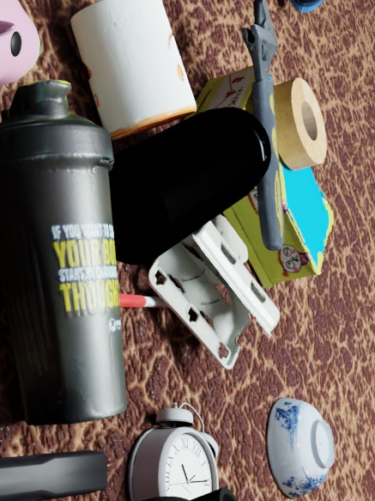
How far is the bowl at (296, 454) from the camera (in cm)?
88.1
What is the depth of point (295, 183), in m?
0.838
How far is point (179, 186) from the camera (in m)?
0.630
